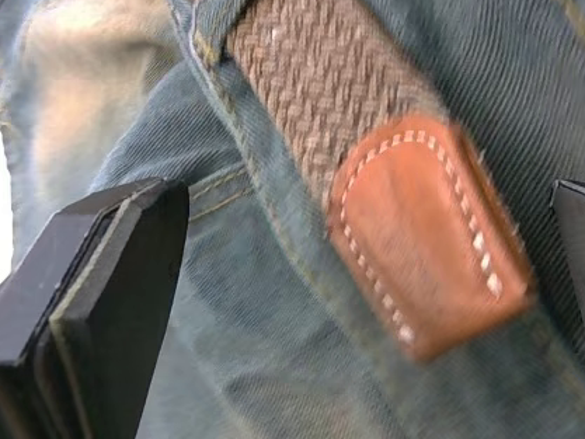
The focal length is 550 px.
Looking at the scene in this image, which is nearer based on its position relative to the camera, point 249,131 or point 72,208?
point 72,208

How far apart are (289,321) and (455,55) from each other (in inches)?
2.58

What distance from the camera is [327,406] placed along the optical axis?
0.121 metres

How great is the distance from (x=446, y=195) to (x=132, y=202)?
0.157 feet

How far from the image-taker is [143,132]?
15.3 cm

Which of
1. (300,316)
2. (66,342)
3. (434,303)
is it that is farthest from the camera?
(300,316)

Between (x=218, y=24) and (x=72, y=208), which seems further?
(x=218, y=24)

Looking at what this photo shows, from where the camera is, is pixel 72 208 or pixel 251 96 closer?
pixel 72 208

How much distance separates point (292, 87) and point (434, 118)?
29mm

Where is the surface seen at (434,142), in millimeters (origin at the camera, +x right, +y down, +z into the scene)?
(23, -13, 89)

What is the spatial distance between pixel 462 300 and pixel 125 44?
132mm

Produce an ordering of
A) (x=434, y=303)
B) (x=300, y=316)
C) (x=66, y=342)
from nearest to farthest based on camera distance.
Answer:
1. (x=66, y=342)
2. (x=434, y=303)
3. (x=300, y=316)

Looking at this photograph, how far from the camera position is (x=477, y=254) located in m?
0.083

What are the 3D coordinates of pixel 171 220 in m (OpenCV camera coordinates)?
(-0.021, 0.000, 0.098)

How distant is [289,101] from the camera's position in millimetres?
106

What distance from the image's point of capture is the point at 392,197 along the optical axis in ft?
0.306

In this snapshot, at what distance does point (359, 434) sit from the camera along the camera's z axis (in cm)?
11.7

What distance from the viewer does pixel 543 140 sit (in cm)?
9.4

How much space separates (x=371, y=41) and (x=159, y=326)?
6.2cm

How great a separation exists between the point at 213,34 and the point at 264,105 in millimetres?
19

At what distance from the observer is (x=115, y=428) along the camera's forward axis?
0.073 meters

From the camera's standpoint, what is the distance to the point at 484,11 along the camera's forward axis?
9.9 cm

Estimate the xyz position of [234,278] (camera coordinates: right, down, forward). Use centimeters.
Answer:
(-1.3, 1.3, 12.8)
